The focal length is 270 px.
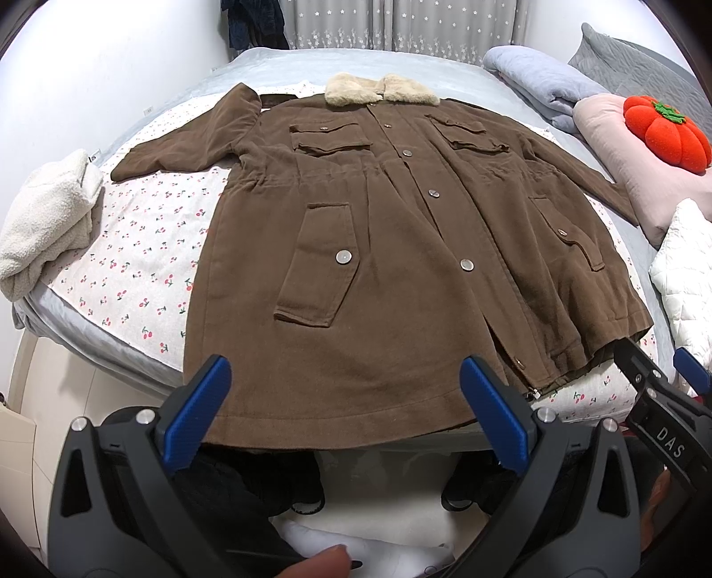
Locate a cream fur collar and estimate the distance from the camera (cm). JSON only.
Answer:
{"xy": [378, 89], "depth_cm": 52.2}

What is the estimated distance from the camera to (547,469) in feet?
0.14

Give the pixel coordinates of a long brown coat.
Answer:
(391, 249)

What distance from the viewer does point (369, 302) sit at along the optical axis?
224mm

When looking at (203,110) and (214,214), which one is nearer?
(214,214)

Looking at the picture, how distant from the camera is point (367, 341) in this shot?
0.676 ft

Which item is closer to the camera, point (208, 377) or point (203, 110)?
point (208, 377)

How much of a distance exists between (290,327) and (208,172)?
1.011ft

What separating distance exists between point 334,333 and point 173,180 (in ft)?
1.24

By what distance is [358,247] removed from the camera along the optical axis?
25.6 cm

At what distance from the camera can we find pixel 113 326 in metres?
0.21

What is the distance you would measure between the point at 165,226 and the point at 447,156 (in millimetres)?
418

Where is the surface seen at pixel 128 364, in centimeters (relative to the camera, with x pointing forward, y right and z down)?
(22.3, -23.9, 8.7)

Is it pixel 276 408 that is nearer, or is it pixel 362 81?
pixel 276 408

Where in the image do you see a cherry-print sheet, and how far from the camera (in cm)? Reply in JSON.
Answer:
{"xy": [134, 249], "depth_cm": 27.5}

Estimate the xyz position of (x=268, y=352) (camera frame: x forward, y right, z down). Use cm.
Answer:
(20.2, -6.0, 5.2)

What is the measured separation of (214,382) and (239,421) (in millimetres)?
101

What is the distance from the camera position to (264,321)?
0.709 ft

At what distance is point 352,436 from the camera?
16.6 cm

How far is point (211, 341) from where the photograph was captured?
0.676 feet
